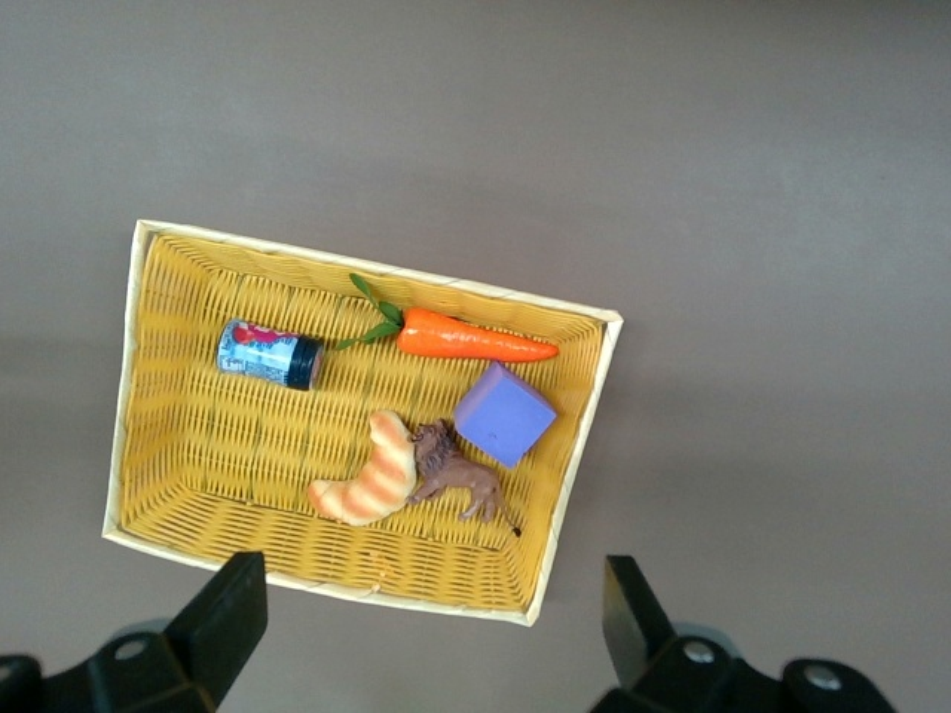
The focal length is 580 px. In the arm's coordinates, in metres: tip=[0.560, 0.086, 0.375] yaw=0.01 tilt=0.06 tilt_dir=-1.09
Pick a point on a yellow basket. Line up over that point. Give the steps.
Yellow basket: pixel (219, 452)
Spot straight below the gripper: (452, 360)
Error right in the image ≈ -0.225 m
Error up in the image ≈ -0.088 m
Image right, in the arm's axes = (cos(yaw), sin(yaw)) = (cos(0.01), sin(0.01)) = (1.000, 0.010)
Image up, in the arm's axes = (-sin(yaw), cos(yaw)) = (-0.010, 1.000)
Move = error right × image right + error up × image up = -0.225 × (1.000, 0.010) + (-0.088) × (-0.010, 1.000) = (-0.224, -0.090) m
Target = tip + move = (0.560, 0.086) + (-0.224, -0.090) = (0.336, -0.004) m
Length of the move = √((-0.224)² + (-0.090)²) = 0.241 m
Lined up before the move (within 0.02 m)? 0.241 ≥ 0.02, so no
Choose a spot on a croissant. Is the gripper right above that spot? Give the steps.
Croissant: pixel (361, 501)
Spot straight below the gripper: (452, 360)
Error right in the image ≈ -0.085 m
Error up in the image ≈ -0.126 m
Image right, in the arm's axes = (cos(yaw), sin(yaw)) = (cos(0.01), sin(0.01)) = (1.000, 0.010)
Image up, in the arm's axes = (-sin(yaw), cos(yaw)) = (-0.010, 1.000)
Move = error right × image right + error up × image up = -0.085 × (1.000, 0.010) + (-0.126) × (-0.010, 1.000) = (-0.084, -0.127) m
Target = tip + move = (0.560, 0.086) + (-0.084, -0.127) = (0.476, -0.041) m
Length of the move = √((-0.084)² + (-0.127)²) = 0.152 m
Lined up (within 0.02 m)? 0.152 ≥ 0.02, so no
